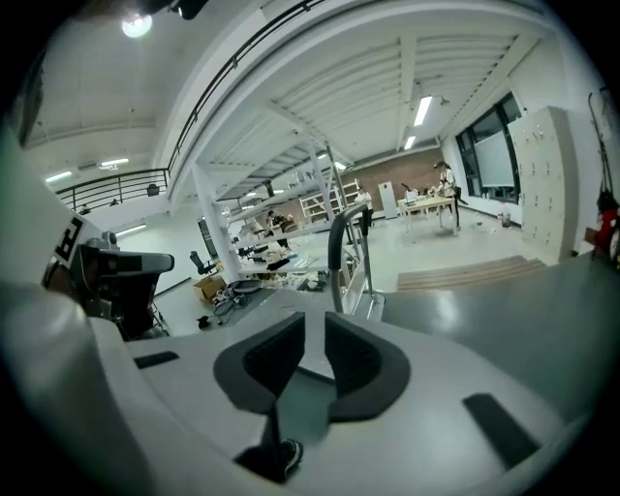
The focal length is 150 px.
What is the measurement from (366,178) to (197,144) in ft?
17.564

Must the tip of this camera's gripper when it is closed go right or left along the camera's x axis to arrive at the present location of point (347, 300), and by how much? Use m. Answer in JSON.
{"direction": "right", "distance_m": 0.140}

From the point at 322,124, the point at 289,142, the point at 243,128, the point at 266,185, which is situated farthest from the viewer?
the point at 289,142

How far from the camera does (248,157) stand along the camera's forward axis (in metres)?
2.999

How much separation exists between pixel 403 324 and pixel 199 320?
2.119 metres

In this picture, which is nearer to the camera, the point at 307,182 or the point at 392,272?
the point at 307,182

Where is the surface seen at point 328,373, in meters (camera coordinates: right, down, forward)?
(0.080, 0.604, 0.545)

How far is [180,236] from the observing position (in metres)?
4.429

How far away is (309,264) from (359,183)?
194.75 inches

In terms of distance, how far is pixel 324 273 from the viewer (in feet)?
6.434

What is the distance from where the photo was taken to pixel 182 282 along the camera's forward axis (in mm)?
4301

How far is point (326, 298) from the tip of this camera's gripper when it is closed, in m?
1.108

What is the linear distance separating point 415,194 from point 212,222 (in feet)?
16.320

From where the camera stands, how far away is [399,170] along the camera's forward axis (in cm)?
454.3

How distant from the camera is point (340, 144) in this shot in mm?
3598

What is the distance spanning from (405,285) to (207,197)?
125.04 inches

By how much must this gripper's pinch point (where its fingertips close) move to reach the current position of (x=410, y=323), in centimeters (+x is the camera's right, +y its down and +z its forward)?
(64.8, 46.5, 67.0)

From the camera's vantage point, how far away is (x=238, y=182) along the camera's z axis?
1.682 metres

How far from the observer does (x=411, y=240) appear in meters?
2.799

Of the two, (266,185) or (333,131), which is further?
(333,131)

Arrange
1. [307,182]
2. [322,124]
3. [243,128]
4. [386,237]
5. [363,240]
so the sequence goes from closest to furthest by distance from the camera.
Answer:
[363,240] < [307,182] < [243,128] < [322,124] < [386,237]

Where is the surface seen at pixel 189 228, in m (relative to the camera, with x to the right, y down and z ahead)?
(-4.777, -0.600, 4.725)

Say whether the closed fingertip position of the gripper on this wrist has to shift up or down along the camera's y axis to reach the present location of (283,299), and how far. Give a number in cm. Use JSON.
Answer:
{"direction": "down", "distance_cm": 47.1}

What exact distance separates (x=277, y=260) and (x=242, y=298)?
0.720m

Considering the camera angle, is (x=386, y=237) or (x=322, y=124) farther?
(x=386, y=237)

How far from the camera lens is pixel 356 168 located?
514.7cm

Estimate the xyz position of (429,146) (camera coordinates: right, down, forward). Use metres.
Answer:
(4.092, -3.362, 3.690)
